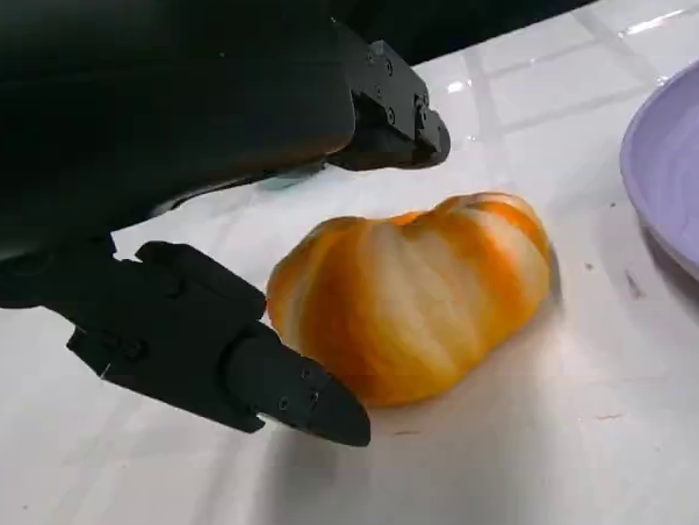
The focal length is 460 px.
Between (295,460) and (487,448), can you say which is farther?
(295,460)

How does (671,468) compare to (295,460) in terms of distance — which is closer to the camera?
(671,468)

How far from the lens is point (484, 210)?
0.15 metres

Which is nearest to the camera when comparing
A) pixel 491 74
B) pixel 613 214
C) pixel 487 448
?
pixel 487 448

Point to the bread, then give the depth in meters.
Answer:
(415,294), 0.135 meters

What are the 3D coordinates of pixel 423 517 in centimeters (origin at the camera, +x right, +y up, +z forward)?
(2.0, -7.0, 12.4)

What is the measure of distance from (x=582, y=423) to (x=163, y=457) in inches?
5.95

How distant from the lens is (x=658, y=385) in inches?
4.89

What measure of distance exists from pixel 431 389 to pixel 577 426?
4.2cm

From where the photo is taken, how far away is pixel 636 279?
0.15 metres

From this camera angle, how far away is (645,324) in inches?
5.51

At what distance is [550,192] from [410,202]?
0.238ft

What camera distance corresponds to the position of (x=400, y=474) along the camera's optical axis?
0.14 metres

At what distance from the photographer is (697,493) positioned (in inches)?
4.05

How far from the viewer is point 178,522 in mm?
153

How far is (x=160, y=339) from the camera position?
8.4 centimetres

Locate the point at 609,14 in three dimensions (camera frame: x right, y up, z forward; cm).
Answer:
(19.8, 19.0, 34.0)

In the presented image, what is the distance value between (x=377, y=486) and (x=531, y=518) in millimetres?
44
